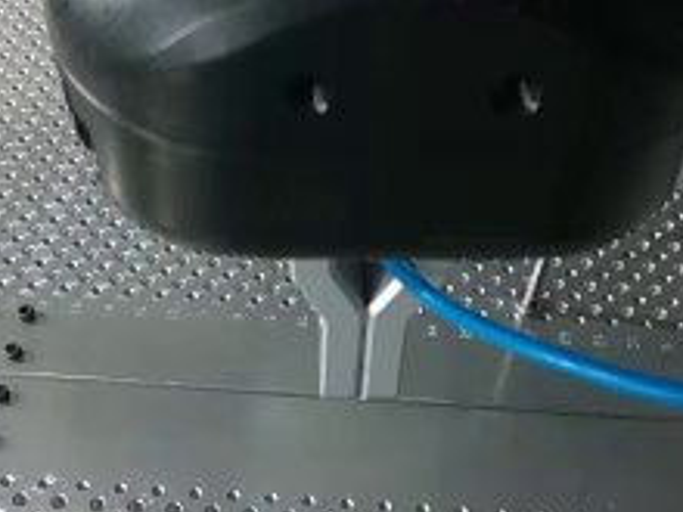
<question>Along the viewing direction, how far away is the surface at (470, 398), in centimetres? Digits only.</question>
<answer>54</answer>
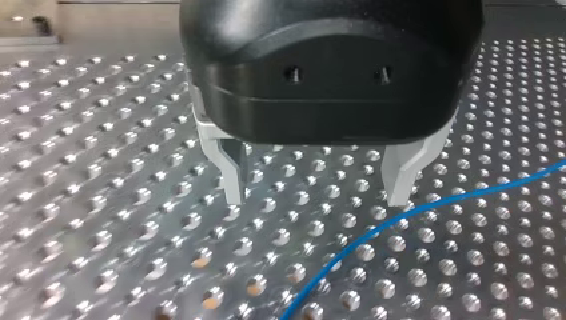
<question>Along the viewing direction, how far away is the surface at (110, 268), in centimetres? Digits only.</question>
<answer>17</answer>
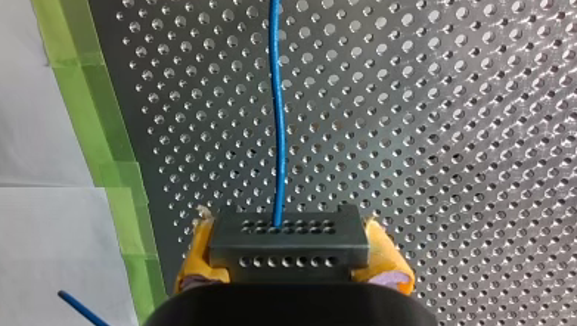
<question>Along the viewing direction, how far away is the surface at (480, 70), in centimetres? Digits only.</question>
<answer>36</answer>
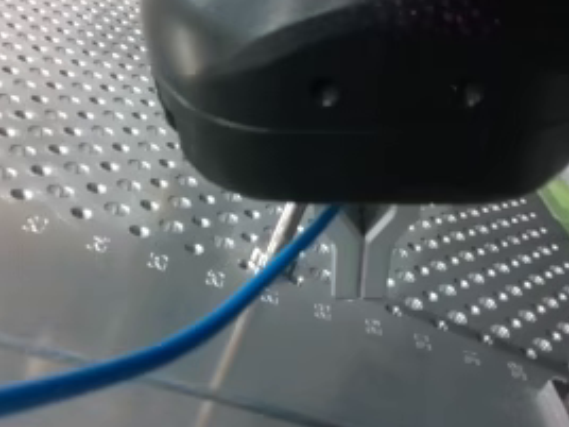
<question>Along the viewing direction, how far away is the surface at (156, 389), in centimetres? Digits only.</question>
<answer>17</answer>
